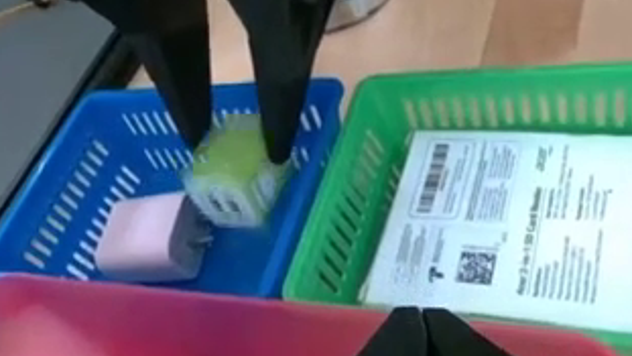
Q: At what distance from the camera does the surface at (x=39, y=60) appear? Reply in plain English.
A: Looks like 2.635 metres.
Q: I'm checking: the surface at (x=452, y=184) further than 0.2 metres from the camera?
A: yep
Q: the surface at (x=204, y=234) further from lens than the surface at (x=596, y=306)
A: yep
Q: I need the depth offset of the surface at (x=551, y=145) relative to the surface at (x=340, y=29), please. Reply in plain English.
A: -0.156 metres.
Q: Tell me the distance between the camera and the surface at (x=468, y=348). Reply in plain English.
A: Approximately 0.086 metres.
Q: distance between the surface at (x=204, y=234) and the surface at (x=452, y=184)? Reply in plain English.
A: 0.129 metres
